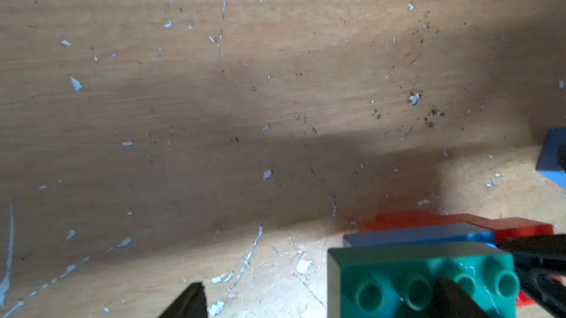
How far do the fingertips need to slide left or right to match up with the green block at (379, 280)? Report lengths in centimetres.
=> right 1.9cm
